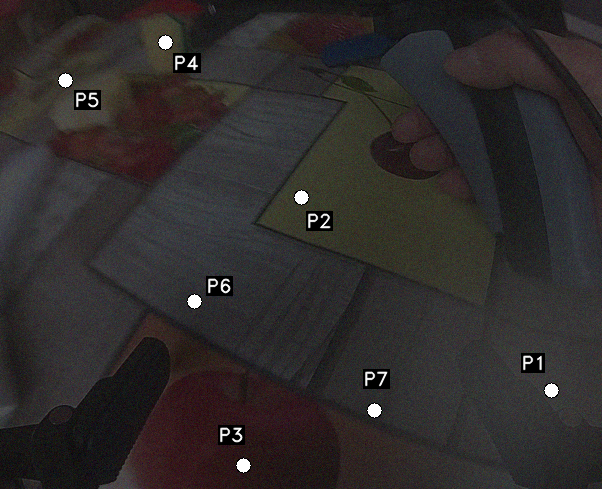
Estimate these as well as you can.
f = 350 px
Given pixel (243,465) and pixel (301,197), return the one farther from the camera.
pixel (301,197)
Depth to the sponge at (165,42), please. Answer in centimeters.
22.6
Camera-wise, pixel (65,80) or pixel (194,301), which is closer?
pixel (194,301)
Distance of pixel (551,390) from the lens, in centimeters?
9.6
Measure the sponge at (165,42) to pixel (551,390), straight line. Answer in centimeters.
31.8
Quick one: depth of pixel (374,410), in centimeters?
10.2
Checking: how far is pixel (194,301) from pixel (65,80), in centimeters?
35.9
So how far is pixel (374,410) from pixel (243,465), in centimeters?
4.6
